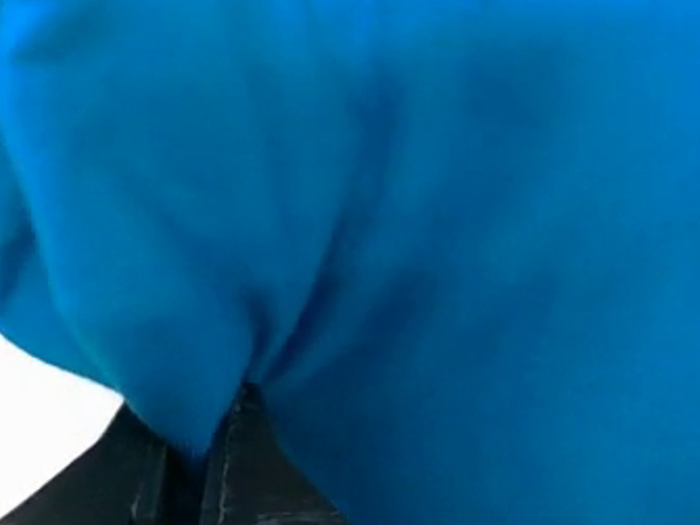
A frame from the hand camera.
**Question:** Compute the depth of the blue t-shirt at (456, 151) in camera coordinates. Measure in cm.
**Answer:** Its depth is about 13.9 cm.

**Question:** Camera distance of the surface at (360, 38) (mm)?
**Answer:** 130 mm or so.

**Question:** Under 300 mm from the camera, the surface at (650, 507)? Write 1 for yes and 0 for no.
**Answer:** 1

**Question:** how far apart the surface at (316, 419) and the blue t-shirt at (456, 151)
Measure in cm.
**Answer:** roughly 5.1 cm

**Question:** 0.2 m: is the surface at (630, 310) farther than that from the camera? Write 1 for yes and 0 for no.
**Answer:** 0

